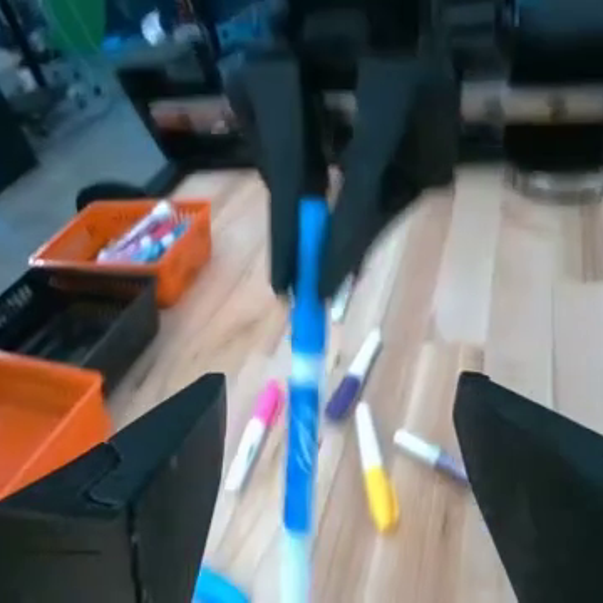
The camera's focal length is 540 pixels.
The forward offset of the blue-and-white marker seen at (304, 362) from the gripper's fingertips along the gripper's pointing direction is 48 millimetres.
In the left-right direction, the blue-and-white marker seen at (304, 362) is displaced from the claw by 8 millimetres left.
